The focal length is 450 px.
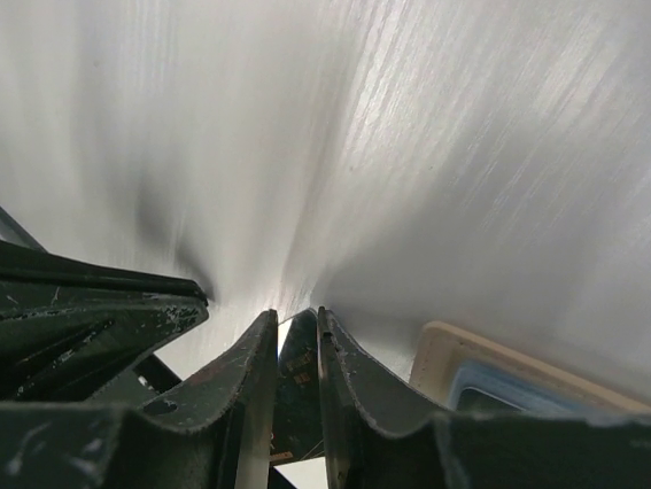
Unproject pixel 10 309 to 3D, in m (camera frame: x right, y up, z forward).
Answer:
(-0.095, -0.020, 0.131)

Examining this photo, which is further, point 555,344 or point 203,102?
point 203,102

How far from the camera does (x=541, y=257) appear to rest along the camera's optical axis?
106 mm

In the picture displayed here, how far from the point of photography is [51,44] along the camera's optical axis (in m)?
0.188

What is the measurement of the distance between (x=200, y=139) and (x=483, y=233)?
0.327ft

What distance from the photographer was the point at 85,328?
15.4cm

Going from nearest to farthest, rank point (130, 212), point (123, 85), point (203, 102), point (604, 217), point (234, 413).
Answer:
point (234, 413) < point (604, 217) < point (203, 102) < point (123, 85) < point (130, 212)

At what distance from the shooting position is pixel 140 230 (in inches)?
7.67

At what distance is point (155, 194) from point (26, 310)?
66 mm

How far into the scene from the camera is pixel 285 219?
0.146 metres

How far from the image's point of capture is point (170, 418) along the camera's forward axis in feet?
0.211

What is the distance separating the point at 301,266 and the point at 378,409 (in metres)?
0.081

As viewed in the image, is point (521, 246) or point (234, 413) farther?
point (521, 246)

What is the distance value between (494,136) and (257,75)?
71mm

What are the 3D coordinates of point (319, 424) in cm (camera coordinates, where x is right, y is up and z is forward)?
(-0.2, -6.7, 16.5)

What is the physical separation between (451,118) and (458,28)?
0.019 meters

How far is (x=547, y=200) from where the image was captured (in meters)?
0.101

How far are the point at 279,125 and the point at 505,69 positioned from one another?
0.064 metres

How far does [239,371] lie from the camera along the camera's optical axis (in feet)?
0.299

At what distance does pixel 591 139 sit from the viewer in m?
0.093

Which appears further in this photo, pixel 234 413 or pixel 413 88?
pixel 413 88

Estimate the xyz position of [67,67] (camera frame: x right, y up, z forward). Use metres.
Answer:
(-0.109, 0.075, 0.187)

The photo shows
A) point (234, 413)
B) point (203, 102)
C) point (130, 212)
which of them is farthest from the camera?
point (130, 212)
